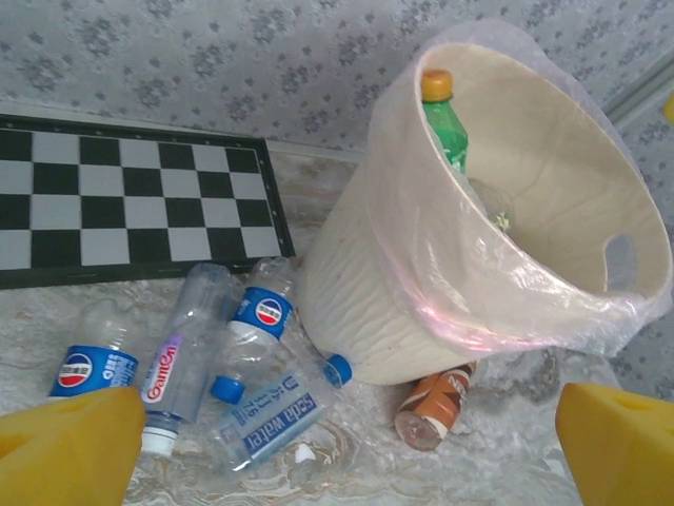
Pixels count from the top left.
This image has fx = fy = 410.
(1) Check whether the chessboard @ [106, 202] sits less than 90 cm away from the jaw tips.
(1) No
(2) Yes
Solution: 2
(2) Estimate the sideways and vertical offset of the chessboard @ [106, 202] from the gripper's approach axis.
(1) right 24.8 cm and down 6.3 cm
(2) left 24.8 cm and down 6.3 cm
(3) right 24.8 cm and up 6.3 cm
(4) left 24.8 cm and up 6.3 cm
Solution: 2
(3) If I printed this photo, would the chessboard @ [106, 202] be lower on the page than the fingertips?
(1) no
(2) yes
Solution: 1
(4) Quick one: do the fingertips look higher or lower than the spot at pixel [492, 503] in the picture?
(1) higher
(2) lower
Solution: 1
